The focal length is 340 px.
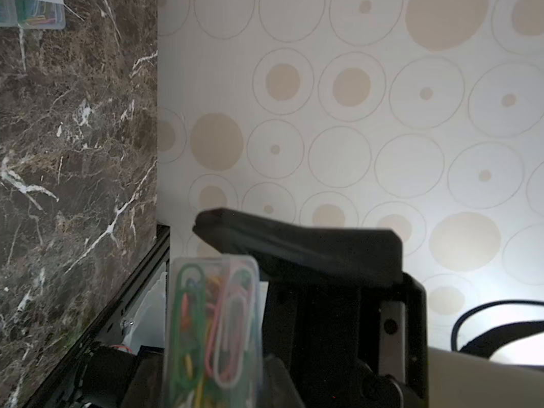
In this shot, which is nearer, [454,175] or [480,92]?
[480,92]

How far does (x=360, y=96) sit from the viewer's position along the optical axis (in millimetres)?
593

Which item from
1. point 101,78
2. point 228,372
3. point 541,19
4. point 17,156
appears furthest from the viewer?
point 541,19

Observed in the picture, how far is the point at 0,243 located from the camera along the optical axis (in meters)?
0.261

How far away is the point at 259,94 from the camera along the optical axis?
0.600 meters

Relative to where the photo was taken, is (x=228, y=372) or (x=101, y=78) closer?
(x=228, y=372)

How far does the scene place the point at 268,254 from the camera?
0.427 feet

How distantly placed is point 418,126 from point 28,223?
1.880 feet

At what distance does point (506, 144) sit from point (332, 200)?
26.8 centimetres

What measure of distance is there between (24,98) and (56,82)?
45 millimetres

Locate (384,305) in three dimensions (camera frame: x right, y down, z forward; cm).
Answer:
(4.5, 4.0, 16.0)

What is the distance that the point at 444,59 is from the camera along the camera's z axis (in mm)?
566

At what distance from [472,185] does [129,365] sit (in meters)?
0.584

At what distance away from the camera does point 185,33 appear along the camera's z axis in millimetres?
568

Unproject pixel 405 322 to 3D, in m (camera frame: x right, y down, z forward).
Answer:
(0.052, 0.044, 0.155)

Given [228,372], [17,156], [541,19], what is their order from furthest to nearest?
[541,19], [17,156], [228,372]

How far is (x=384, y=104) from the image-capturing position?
59.4cm

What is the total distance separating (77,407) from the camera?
0.408 m

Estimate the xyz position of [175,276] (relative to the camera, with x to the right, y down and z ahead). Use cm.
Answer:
(-2.6, 1.8, 8.7)

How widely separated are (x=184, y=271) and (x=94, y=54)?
0.366 meters

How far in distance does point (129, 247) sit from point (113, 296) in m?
0.074

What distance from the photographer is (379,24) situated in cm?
55.5
